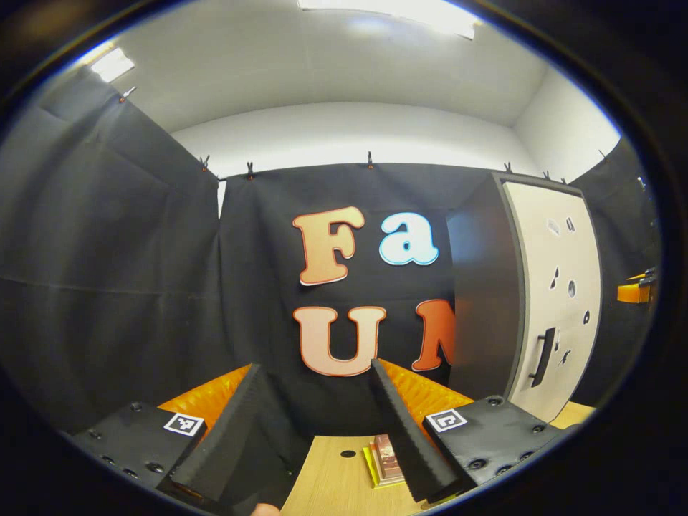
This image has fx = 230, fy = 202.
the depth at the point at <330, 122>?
1617 mm.
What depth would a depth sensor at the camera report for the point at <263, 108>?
1673 mm.
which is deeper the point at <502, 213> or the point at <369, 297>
The point at <369, 297>.
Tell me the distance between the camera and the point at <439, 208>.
912 mm.
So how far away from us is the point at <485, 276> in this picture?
487 mm.
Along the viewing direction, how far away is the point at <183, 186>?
642 mm.
